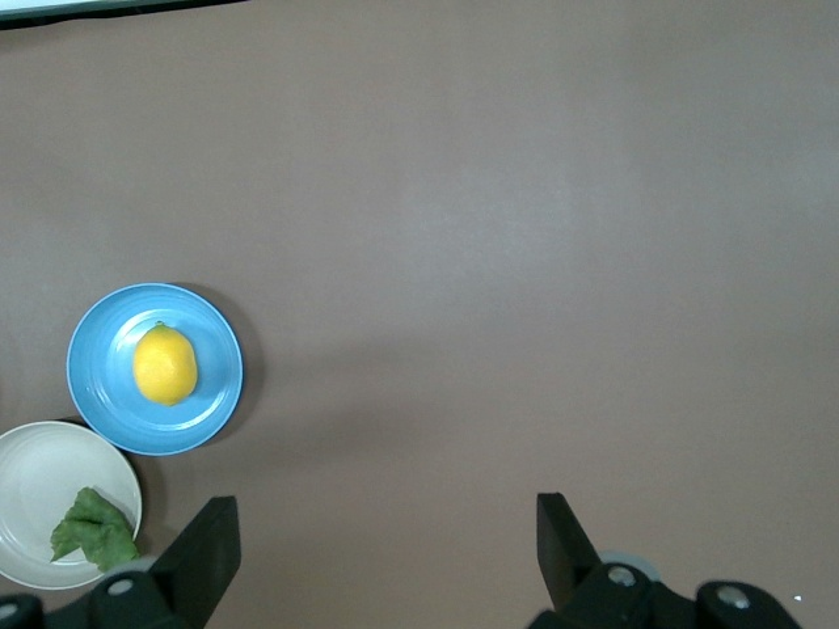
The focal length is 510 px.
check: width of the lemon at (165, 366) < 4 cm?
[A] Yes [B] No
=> [B] No
